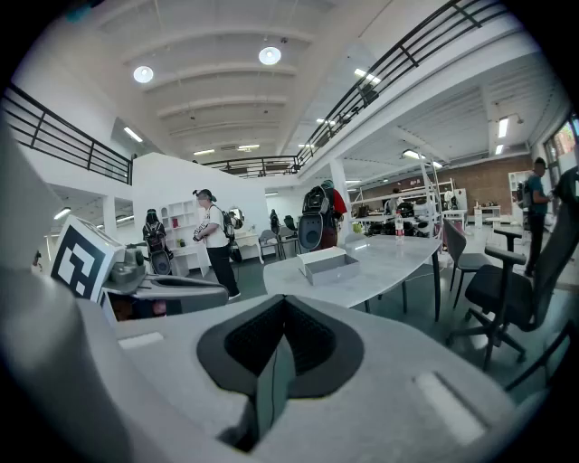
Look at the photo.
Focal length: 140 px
Pixel (290,303) sits 0.09 metres from the camera.
Pixel (273,301) sits 0.09 metres from the camera.
Pixel (280,184) sits 5.14 metres from the camera.
Pixel (238,237) sits 3.29 metres from the camera.
